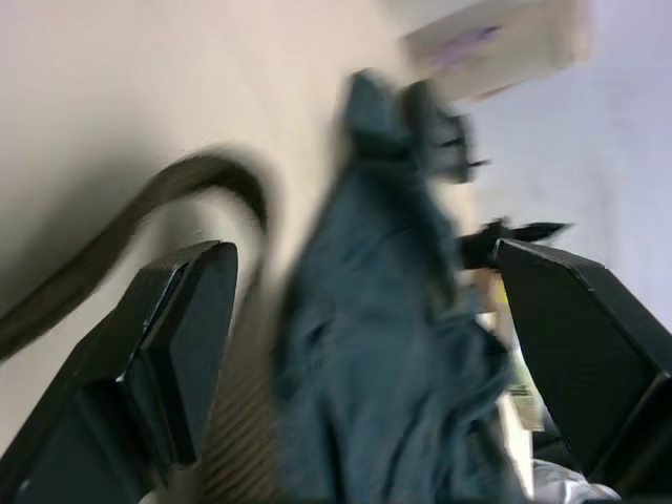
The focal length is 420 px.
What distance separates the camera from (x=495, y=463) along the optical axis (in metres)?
0.434

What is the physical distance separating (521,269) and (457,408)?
0.319m

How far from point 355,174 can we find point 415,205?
0.063 m

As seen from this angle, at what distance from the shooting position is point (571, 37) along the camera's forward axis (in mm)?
443

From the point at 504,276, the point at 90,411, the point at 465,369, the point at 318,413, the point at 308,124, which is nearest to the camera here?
the point at 90,411

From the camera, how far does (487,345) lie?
45.0cm

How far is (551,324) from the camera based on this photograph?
7.7 cm

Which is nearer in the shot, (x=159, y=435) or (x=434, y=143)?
(x=159, y=435)

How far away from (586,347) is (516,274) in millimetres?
27

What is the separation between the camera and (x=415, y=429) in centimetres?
28.6

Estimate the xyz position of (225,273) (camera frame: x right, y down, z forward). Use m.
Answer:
(-0.024, 0.005, 0.090)

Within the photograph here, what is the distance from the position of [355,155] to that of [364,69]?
100 millimetres

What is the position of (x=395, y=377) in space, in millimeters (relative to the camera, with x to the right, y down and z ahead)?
(40, 85, 278)

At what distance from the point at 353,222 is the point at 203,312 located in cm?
20.1

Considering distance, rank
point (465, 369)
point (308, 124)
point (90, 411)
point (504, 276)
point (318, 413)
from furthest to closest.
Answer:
point (465, 369), point (308, 124), point (318, 413), point (504, 276), point (90, 411)

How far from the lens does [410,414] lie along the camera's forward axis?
288 mm

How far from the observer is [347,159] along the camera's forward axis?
0.293 m

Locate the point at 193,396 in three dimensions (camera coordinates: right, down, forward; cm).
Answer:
(-2.3, 2.4, 6.7)

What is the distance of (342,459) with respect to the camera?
20.5cm

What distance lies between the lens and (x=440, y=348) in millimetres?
360

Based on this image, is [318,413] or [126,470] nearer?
[126,470]

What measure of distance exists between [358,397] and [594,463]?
6.82 inches

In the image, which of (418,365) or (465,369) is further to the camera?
(465,369)
